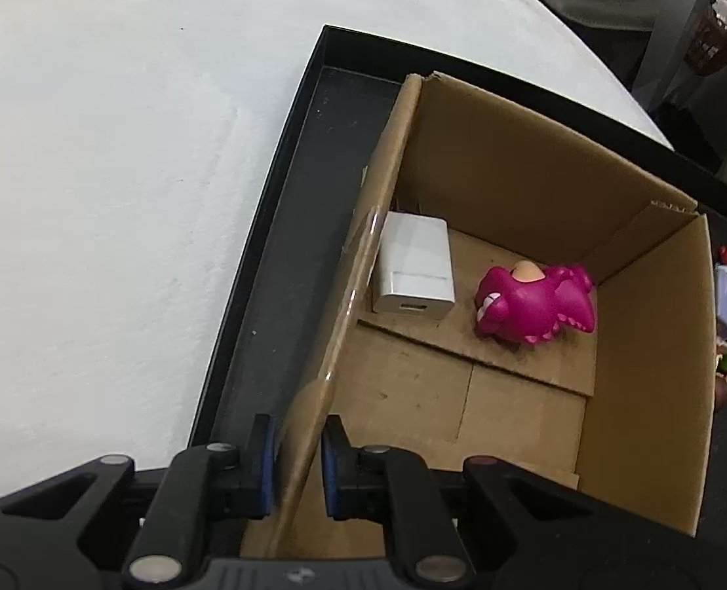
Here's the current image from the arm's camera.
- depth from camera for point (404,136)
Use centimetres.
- 15.5 centimetres
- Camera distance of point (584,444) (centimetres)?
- 22.2 centimetres
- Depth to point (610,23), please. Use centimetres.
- 47.7 centimetres
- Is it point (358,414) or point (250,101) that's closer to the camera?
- Point (358,414)
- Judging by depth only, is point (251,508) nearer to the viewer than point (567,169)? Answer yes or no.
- Yes
